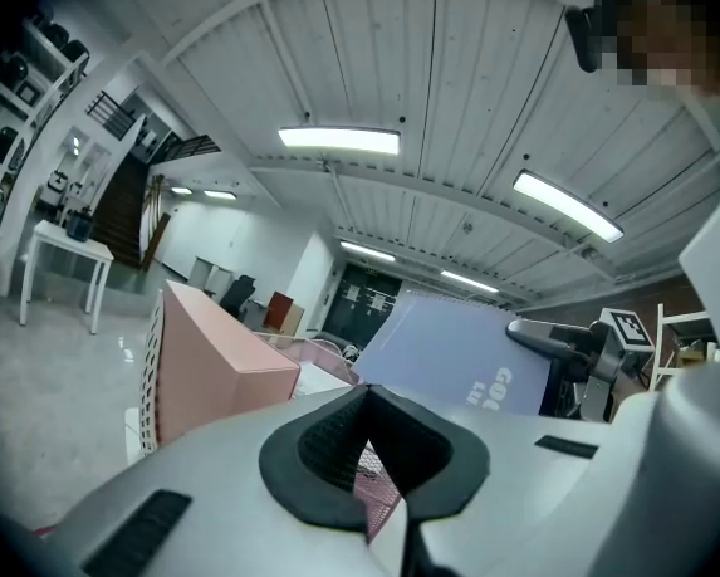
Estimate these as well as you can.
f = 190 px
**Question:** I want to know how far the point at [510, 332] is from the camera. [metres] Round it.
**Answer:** 0.19 metres.

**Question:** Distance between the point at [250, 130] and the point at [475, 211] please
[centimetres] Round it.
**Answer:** 315 centimetres.

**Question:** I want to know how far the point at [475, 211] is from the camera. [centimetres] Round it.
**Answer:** 191 centimetres.

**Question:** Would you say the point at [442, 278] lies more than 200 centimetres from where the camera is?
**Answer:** Yes.

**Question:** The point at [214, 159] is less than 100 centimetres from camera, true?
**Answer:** No.

